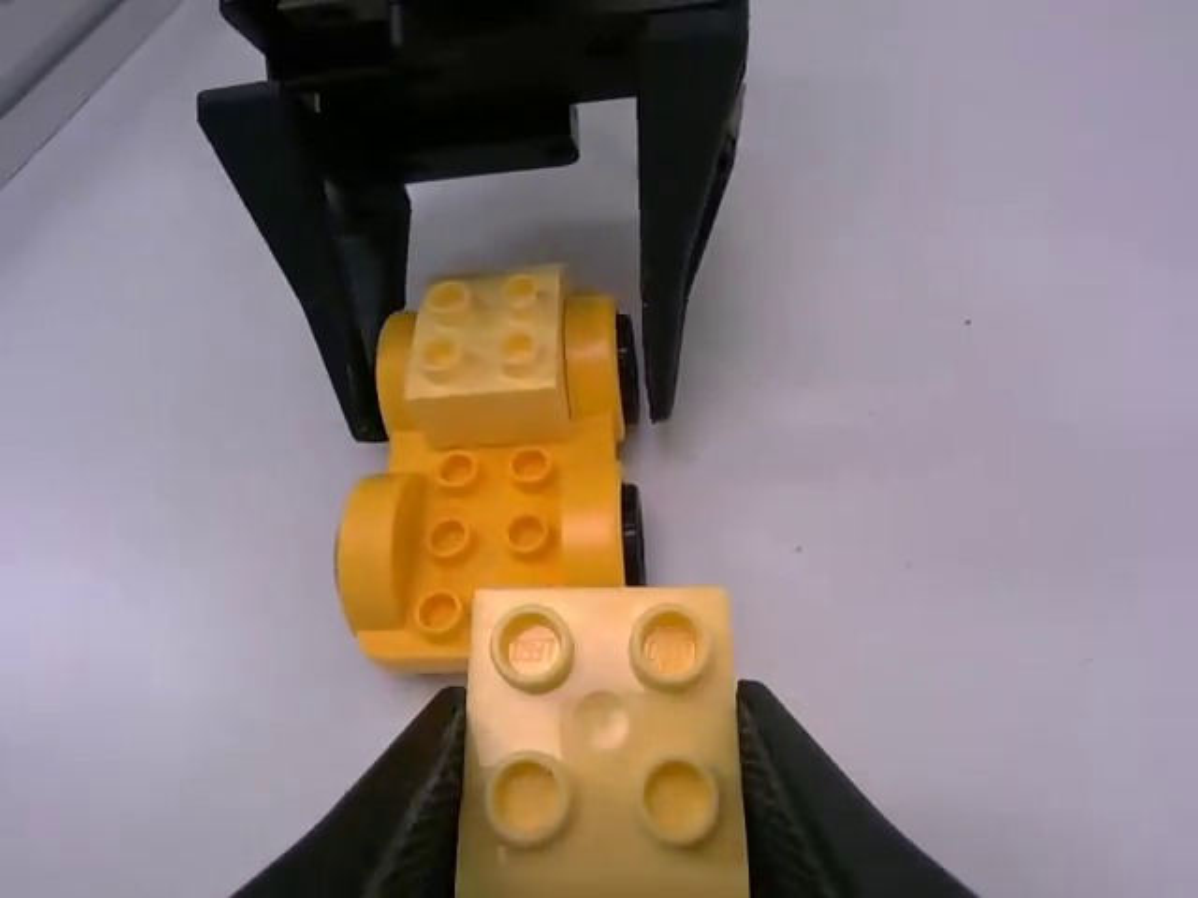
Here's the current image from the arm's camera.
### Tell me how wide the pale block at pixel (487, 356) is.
3 centimeters

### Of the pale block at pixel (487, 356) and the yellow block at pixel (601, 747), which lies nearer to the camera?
the yellow block

